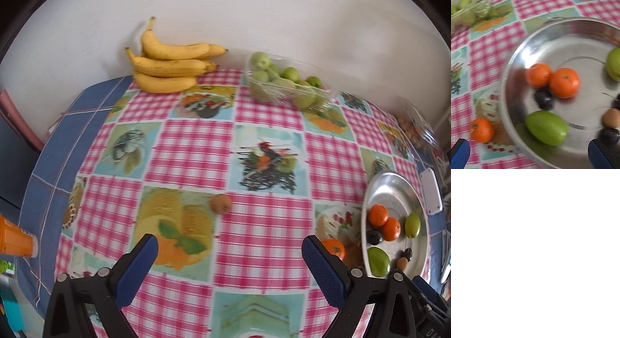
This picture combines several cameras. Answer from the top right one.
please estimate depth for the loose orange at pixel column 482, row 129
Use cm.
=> 18.0 cm
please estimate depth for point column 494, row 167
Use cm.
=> 18.3 cm
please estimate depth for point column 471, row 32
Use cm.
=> 31.2 cm
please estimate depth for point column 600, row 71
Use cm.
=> 21.1 cm
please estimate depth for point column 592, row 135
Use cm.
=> 17.6 cm
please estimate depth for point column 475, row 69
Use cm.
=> 26.4 cm
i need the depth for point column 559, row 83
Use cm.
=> 18.2 cm
